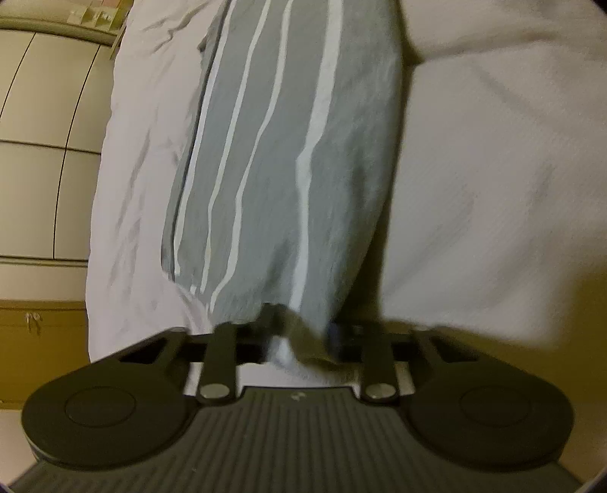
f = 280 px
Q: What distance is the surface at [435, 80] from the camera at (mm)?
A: approx. 105 mm
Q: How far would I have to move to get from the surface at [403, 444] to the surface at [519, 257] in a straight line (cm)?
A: approx. 8.7 cm
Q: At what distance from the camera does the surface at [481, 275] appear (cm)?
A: approx. 9.7 cm
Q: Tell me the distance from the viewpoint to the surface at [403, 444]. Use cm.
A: approx. 4.1 cm
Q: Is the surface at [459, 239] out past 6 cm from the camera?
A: yes
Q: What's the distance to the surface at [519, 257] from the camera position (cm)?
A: approx. 8.7 cm
